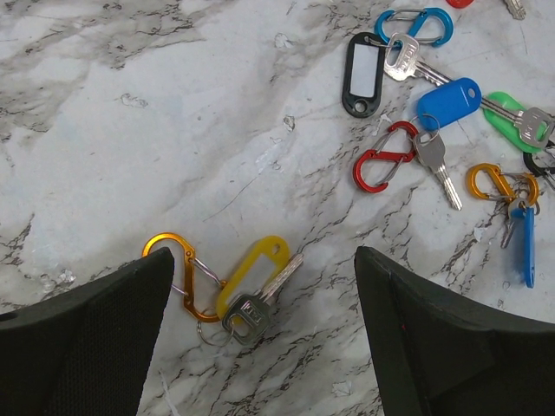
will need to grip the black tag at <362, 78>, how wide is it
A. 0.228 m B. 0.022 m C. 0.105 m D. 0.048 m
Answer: B
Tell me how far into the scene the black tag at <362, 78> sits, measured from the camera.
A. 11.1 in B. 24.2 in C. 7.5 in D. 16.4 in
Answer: C
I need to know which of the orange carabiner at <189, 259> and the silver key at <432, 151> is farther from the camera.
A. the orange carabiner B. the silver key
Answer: B
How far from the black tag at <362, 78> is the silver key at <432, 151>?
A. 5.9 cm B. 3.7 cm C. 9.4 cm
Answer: A
